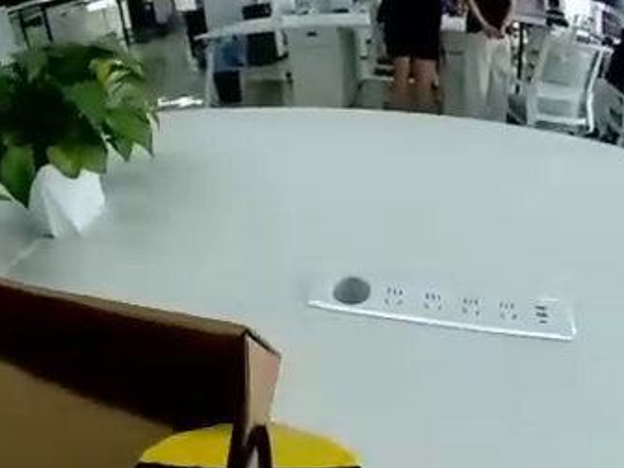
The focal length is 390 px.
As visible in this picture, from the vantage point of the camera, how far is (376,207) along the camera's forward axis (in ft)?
1.825

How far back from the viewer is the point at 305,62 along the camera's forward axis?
290.2 centimetres

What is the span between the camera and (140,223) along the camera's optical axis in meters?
0.557

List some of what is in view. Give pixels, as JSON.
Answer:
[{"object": "lid", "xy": [38, 403]}]

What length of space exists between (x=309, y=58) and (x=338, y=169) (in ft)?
8.370

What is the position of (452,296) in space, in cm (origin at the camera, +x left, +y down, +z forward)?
(-15.5, 6.6, 40.9)

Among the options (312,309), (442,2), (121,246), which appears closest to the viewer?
(312,309)

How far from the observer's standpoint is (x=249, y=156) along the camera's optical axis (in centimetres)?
72.2

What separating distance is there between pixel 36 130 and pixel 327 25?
2.724m

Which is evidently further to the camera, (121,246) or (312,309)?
(121,246)

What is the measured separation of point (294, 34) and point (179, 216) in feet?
8.878

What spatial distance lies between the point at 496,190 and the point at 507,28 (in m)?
2.320

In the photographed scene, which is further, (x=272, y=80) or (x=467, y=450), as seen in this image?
(x=272, y=80)

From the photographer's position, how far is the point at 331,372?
0.340 metres

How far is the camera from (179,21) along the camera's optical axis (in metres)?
4.943

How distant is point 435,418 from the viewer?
294mm

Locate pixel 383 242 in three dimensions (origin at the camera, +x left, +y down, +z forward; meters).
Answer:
(-0.090, 0.010, 0.489)

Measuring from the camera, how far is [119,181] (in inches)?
27.13
